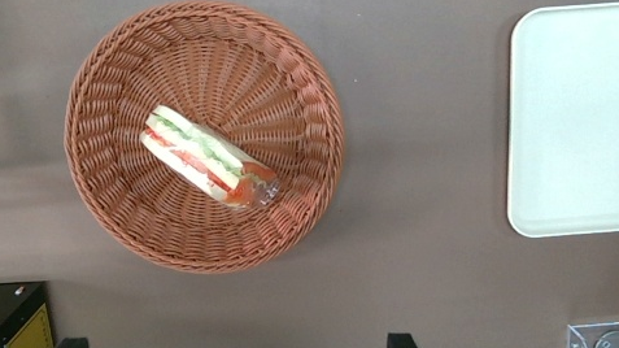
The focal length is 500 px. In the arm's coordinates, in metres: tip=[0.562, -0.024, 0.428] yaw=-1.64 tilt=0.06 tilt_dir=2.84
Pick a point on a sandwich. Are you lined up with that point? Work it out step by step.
Sandwich: at (206, 160)
Spot straight below the gripper: (264, 121)
Gap right in the picture ≈ -0.055 m
Gap up in the picture ≈ -0.023 m
Picture right, in the arm's axes = (cos(yaw), sin(yaw)) = (cos(-1.64), sin(-1.64)) = (-0.069, -0.998)
Picture up, in the arm's axes = (-sin(yaw), cos(yaw)) = (0.998, -0.069)
Move = gap right * picture right + gap up * picture up = -0.055 * (-0.069, -0.998) + (-0.023) * (0.998, -0.069) = (-0.019, 0.056) m
Target = tip + move = (0.562, -0.024) + (-0.019, 0.056) = (0.543, 0.032) m
Distance to move = sqrt((-0.019)^2 + 0.056^2) = 0.059 m
Lined up (within 0.02 m)? 0.059 >= 0.02, so no
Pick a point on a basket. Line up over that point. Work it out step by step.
Basket: at (214, 60)
Spot straight below the gripper: (264, 121)
Gap right in the picture ≈ -0.055 m
Gap up in the picture ≈ 0.068 m
Picture right, in the arm's axes = (cos(yaw), sin(yaw)) = (cos(-1.64), sin(-1.64)) = (-0.069, -0.998)
Picture up, in the arm's axes = (-sin(yaw), cos(yaw)) = (0.998, -0.069)
Move = gap right * picture right + gap up * picture up = -0.055 * (-0.069, -0.998) + 0.068 * (0.998, -0.069) = (0.072, 0.050) m
Target = tip + move = (0.562, -0.024) + (0.072, 0.050) = (0.634, 0.026) m
Distance to move = sqrt(0.072^2 + 0.050^2) = 0.088 m
Lined up before moving (within 0.02 m)? 0.088 >= 0.02, so no
